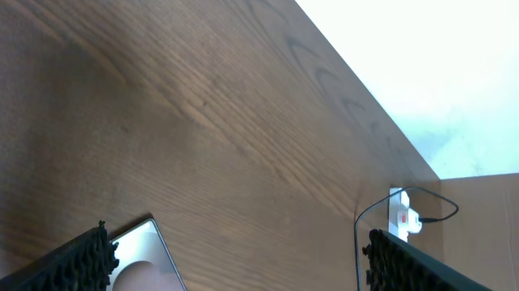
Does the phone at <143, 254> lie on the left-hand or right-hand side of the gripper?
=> left
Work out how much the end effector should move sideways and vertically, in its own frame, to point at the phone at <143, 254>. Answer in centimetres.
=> left 9.9 centimetres and down 13.8 centimetres
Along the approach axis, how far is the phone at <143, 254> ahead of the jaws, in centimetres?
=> 12.2 centimetres
